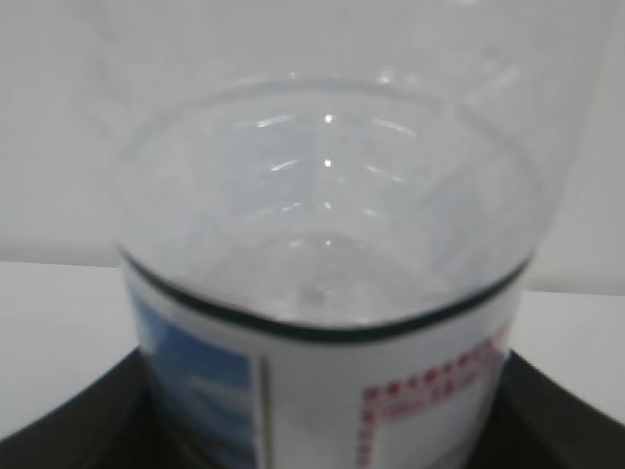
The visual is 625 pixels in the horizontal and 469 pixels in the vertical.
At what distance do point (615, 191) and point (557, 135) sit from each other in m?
0.07

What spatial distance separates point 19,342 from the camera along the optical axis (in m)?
0.36

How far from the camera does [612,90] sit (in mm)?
325

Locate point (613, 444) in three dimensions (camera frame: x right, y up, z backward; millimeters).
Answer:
(38, -26, -66)

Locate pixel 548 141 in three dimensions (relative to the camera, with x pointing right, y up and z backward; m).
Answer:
(0.158, 0.062, -0.343)

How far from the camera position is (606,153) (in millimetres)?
348

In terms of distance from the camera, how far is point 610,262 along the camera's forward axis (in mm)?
397

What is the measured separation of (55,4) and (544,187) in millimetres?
344

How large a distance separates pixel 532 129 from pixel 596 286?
6.03 inches

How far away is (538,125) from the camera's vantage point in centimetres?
33.9

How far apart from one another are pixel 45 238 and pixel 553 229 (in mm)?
404

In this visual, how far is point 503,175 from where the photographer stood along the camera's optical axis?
0.35 metres

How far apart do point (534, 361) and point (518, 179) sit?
0.401 feet

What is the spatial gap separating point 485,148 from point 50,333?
326 mm

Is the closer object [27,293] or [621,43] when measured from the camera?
[621,43]

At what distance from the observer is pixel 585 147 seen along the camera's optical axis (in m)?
0.35

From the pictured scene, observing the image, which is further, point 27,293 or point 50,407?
point 27,293

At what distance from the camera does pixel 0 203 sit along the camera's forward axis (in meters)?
0.42

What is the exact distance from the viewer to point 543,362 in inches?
13.33

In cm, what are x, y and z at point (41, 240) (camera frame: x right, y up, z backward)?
(-22.5, -0.5, -43.7)
